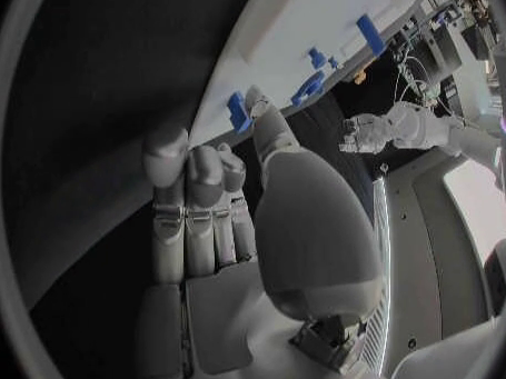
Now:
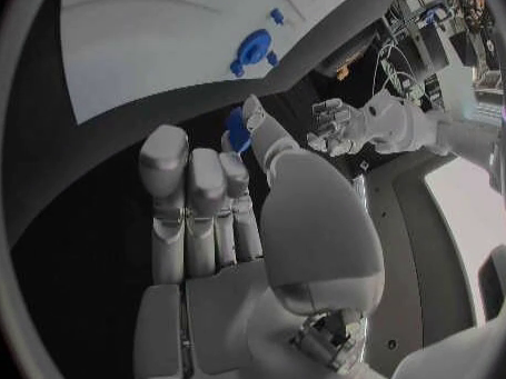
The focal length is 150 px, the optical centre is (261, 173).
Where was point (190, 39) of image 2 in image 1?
[275, 92]
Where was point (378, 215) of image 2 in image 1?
[399, 216]
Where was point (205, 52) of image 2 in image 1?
[278, 97]
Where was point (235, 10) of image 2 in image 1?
[306, 70]
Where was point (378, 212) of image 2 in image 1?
[399, 214]
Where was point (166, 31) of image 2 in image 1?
[265, 90]
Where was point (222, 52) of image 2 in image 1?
[287, 95]
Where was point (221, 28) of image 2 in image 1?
[294, 82]
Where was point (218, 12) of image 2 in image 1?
[297, 74]
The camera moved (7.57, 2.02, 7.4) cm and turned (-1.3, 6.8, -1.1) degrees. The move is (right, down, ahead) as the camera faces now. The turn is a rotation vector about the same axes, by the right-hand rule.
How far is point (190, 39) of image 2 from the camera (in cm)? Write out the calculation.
In image 1: (275, 92)
Lens distortion: too large to triangulate
Estimated depth ≈ 12.9 cm
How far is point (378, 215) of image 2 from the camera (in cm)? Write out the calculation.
In image 1: (399, 216)
Lens distortion: too large to triangulate
Estimated depth ≈ 195.6 cm
